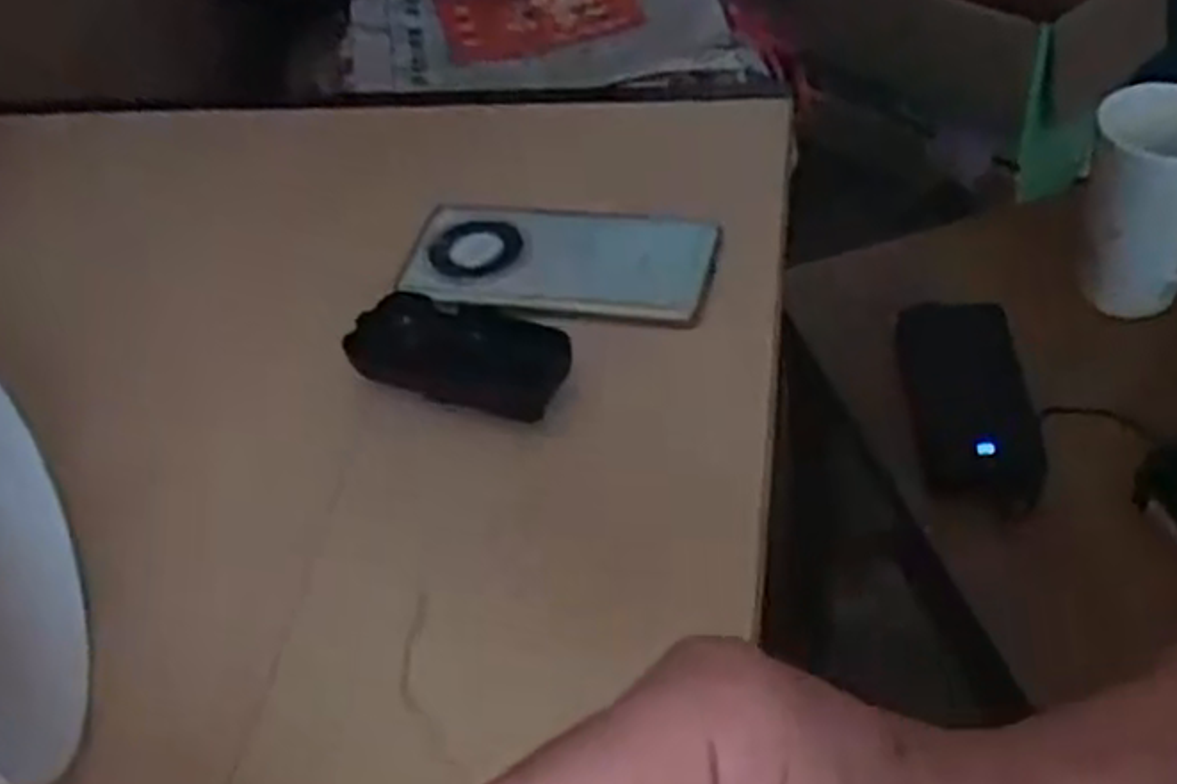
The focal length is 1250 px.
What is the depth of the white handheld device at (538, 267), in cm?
66.5
